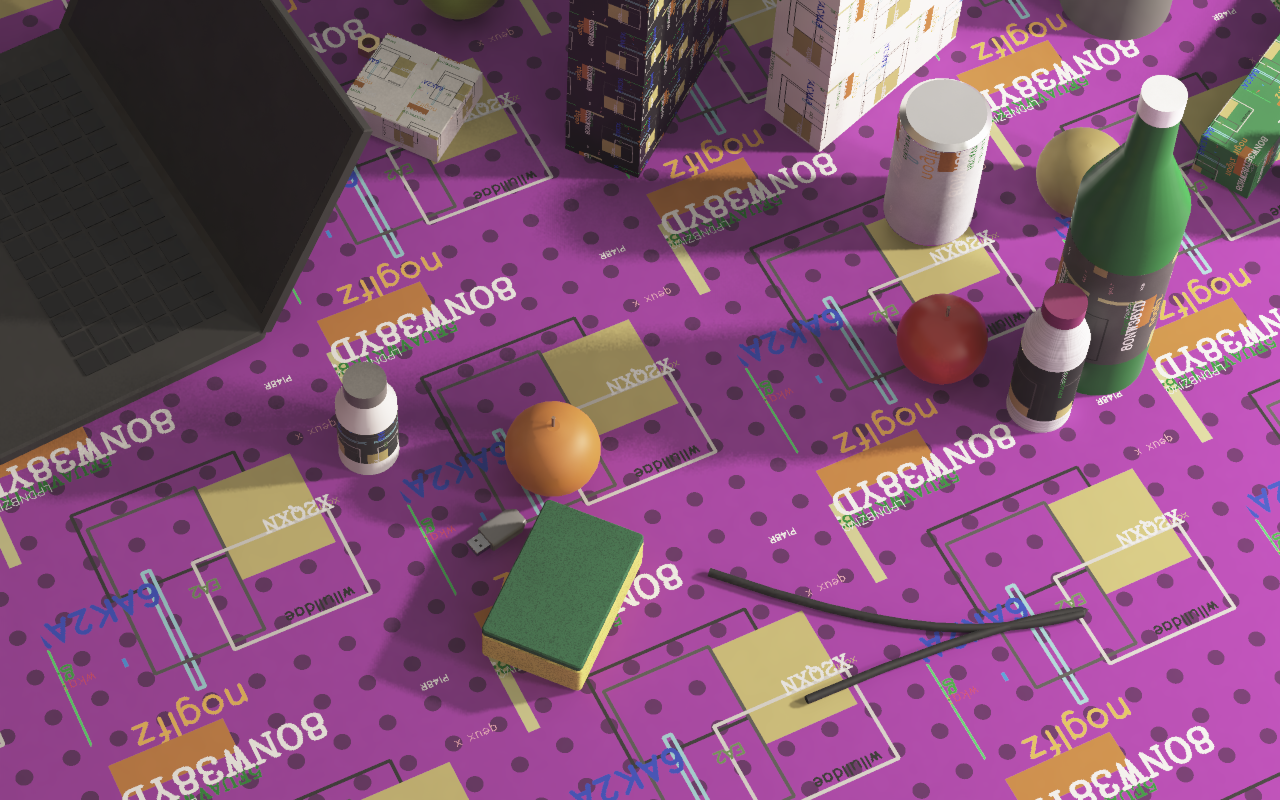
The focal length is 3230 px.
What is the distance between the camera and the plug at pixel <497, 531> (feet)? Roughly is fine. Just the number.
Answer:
7
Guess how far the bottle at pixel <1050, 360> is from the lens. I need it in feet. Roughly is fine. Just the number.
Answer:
7
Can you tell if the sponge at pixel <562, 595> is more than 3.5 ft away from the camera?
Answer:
yes
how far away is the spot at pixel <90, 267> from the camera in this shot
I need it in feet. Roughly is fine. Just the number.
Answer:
8
